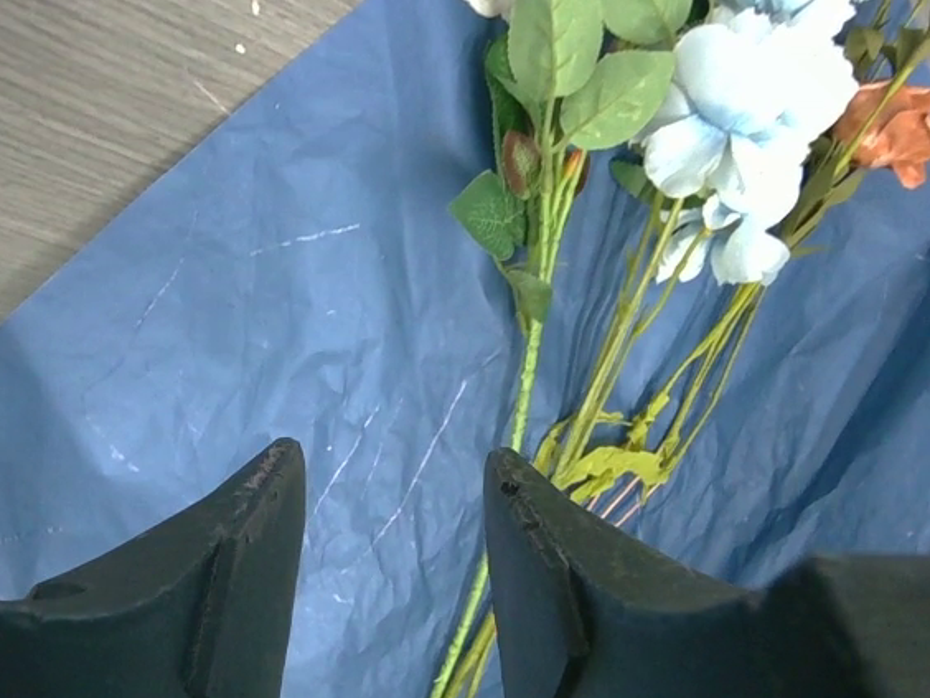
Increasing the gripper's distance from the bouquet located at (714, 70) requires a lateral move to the left.
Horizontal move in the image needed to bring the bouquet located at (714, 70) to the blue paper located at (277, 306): left.
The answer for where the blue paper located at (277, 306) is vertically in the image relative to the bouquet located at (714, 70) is down.
